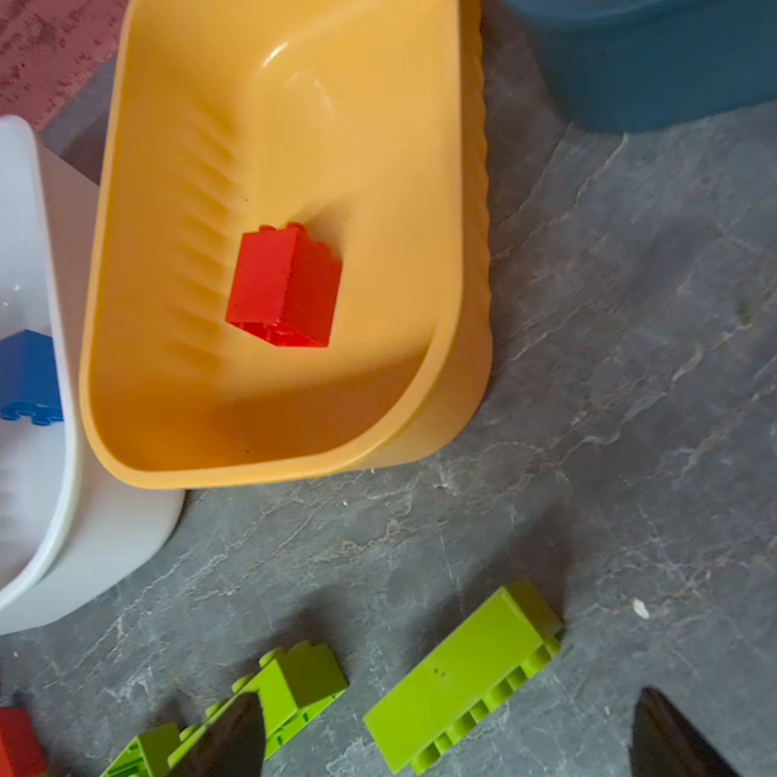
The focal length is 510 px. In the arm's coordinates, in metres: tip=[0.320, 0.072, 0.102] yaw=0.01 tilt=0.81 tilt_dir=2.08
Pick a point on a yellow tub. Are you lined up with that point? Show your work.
Yellow tub: at (293, 110)
Going straight down, the gripper lands at: (528, 662)
Offset right in the picture ≈ -0.122 m
Offset up in the picture ≈ 0.242 m
Picture right, in the arm's axes = (cos(yaw), sin(yaw)) = (cos(0.01), sin(0.01)) = (1.000, 0.010)
Picture up, in the arm's axes = (-sin(yaw), cos(yaw)) = (-0.010, 1.000)
Move = offset right * picture right + offset up * picture up = -0.122 * (1.000, 0.010) + 0.242 * (-0.010, 1.000) = (-0.124, 0.241) m
Goal = tip + move = (0.320, 0.072) + (-0.124, 0.241) = (0.196, 0.313) m
Length of the move = sqrt((-0.124)^2 + 0.241^2) = 0.271 m
Lined up (within 0.02 m)? 0.271 >= 0.02, so no
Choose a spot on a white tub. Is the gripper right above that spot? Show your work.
White tub: at (3, 528)
Going straight down, the gripper lands at: (528, 662)
Offset right in the picture ≈ -0.321 m
Offset up in the picture ≈ 0.043 m
Picture right, in the arm's axes = (cos(yaw), sin(yaw)) = (cos(0.01), sin(0.01)) = (1.000, 0.010)
Picture up, in the arm's axes = (-sin(yaw), cos(yaw)) = (-0.010, 1.000)
Move = offset right * picture right + offset up * picture up = -0.321 * (1.000, 0.010) + 0.043 * (-0.010, 1.000) = (-0.321, 0.040) m
Goal = tip + move = (0.320, 0.072) + (-0.321, 0.040) = (-0.001, 0.112) m
Length of the move = sqrt((-0.321)^2 + 0.040^2) = 0.323 m
Lined up (within 0.02 m)? 0.323 >= 0.02, so no
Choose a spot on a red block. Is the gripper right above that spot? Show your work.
Red block: at (287, 269)
Going straight down, the gripper lands at: (528, 662)
Offset right in the picture ≈ -0.093 m
Offset up in the picture ≈ 0.136 m
Picture right, in the arm's axes = (cos(yaw), sin(yaw)) = (cos(0.01), sin(0.01)) = (1.000, 0.010)
Picture up, in the arm's axes = (-sin(yaw), cos(yaw)) = (-0.010, 1.000)
Move = offset right * picture right + offset up * picture up = -0.093 * (1.000, 0.010) + 0.136 * (-0.010, 1.000) = (-0.094, 0.135) m
Goal = tip + move = (0.320, 0.072) + (-0.094, 0.135) = (0.226, 0.207) m
Length of the move = sqrt((-0.094)^2 + 0.135^2) = 0.165 m
Lined up (within 0.02 m)? 0.165 >= 0.02, so no
